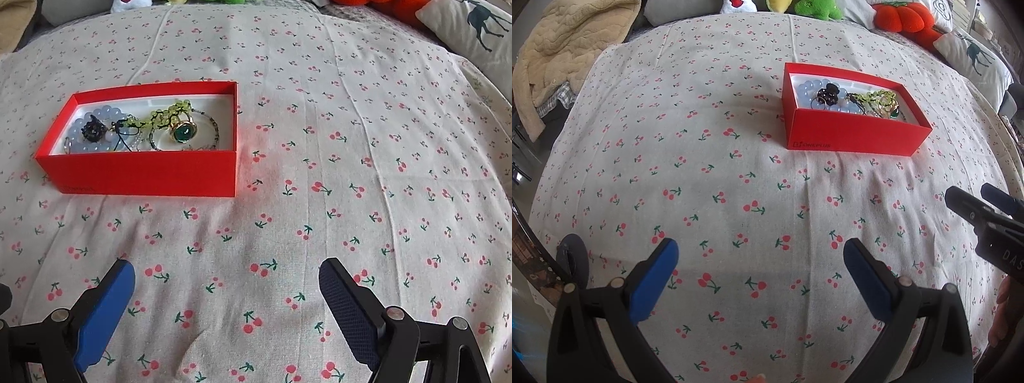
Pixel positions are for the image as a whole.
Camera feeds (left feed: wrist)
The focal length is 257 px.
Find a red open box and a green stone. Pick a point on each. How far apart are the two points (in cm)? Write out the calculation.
Red open box: at (142, 172), depth: about 19.3 cm
Green stone: at (184, 131), depth: about 20.1 cm
Offset in the image plane: about 4.7 cm
Depth offset = 20.1 - 19.3 = 0.8 cm
Straight-line distance = sqrt(offset in the image plane^2 + depth offset^2) = sqrt(4.7^2 + 0.8^2) = 4.8 cm
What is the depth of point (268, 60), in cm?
33.6
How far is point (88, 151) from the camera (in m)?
0.201
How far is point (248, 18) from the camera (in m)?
0.372
